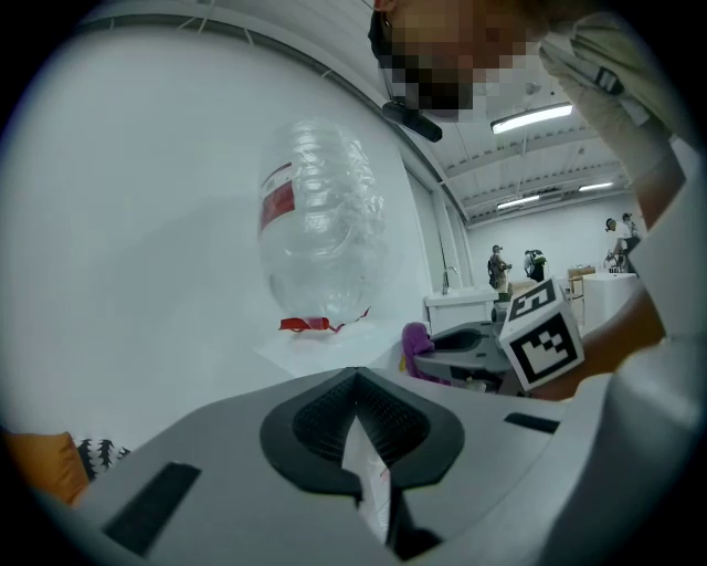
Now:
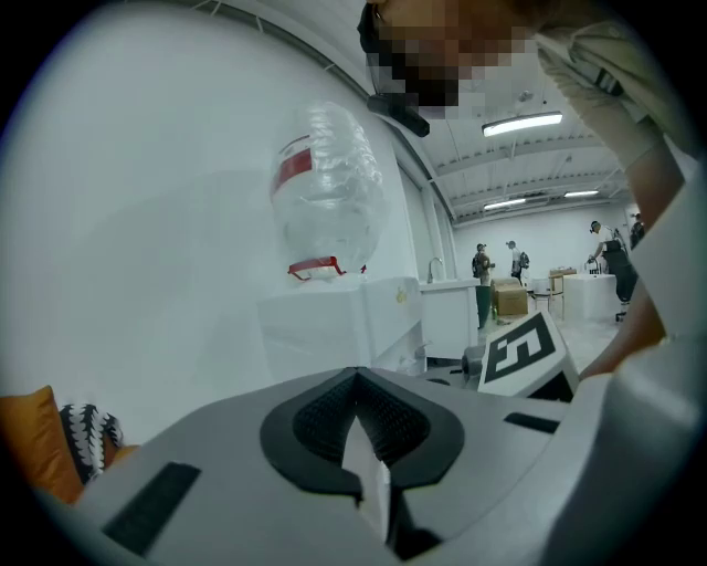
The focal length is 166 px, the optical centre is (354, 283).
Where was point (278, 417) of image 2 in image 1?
on the gripper
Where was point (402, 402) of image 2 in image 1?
on the gripper
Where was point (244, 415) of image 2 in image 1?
on the gripper
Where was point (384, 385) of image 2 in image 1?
on the gripper
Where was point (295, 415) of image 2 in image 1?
on the gripper
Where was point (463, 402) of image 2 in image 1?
on the gripper
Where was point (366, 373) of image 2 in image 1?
on the gripper
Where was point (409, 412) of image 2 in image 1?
on the gripper
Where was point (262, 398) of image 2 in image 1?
on the gripper
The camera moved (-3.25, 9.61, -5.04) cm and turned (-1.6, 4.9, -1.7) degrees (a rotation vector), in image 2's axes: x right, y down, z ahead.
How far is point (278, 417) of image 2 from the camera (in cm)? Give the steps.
In image 1: it moves with the camera, so can't triangulate
Depth by eye: about 5.0 cm
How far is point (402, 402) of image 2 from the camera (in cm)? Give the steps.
In image 1: it moves with the camera, so can't triangulate
Depth by eye: about 6.3 cm
